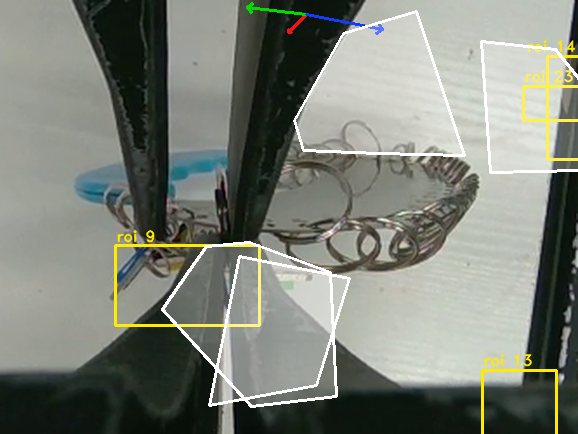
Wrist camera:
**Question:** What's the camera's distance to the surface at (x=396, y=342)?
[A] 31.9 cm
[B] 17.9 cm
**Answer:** A

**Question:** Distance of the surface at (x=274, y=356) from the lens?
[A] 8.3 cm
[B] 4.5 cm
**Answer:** A

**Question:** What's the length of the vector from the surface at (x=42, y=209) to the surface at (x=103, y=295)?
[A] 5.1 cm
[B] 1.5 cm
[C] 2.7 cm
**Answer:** A

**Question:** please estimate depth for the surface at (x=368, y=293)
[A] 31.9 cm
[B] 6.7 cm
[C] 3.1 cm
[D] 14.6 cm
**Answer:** A

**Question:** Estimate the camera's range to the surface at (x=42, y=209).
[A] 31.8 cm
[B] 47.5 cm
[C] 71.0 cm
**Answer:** A

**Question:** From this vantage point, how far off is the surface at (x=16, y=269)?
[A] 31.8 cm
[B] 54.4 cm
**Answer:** A

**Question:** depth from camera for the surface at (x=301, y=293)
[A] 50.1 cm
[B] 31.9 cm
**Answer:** B

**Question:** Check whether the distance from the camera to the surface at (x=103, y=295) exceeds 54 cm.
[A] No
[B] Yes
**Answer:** A

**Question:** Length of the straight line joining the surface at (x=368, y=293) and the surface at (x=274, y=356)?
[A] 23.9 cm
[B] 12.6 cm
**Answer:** A

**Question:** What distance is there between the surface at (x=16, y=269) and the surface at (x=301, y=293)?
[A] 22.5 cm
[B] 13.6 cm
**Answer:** B

